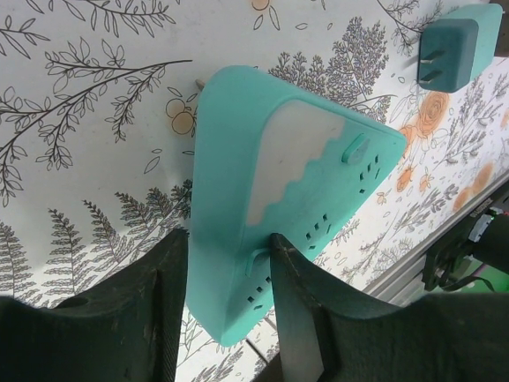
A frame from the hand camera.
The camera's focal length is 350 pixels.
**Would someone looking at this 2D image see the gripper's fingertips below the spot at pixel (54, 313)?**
No.

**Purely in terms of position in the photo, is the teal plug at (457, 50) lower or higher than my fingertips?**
In the photo, the teal plug at (457, 50) appears higher than the fingertips.

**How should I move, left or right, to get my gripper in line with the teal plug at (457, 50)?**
Easy: right.

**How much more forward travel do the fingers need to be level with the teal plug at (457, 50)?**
The teal plug at (457, 50): 11.8 centimeters.

